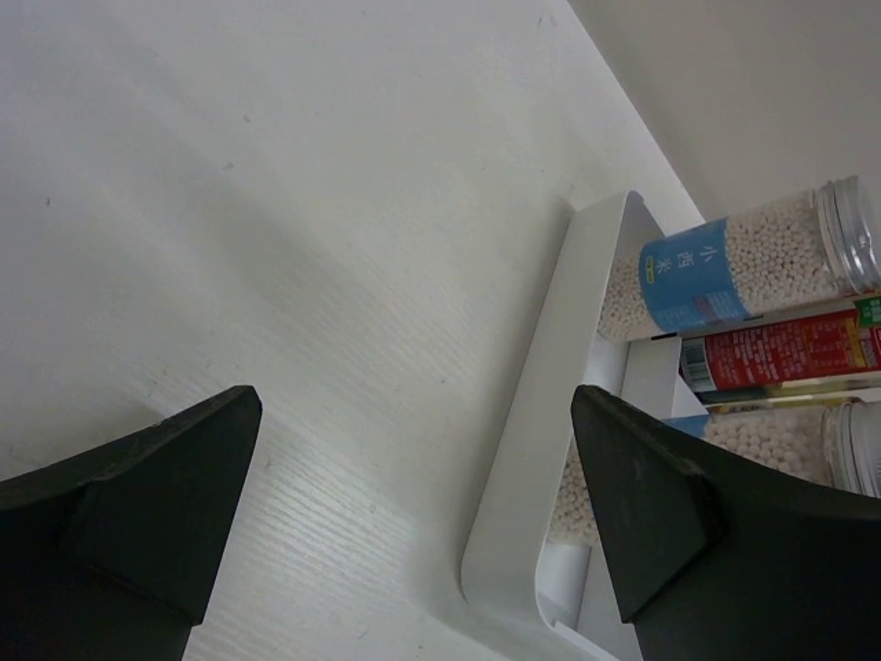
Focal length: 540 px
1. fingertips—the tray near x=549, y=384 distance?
About 136 millimetres.
